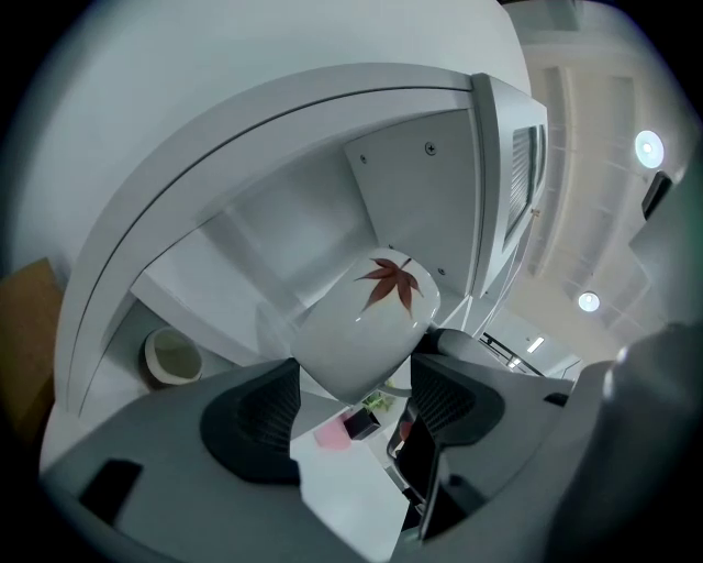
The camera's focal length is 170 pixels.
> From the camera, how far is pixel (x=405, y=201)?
22.7 cm.
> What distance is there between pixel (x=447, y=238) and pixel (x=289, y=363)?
22.9 cm.
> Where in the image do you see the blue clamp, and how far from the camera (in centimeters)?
I can't answer that: there isn't a blue clamp in the photo.
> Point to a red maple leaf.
(x=388, y=283)
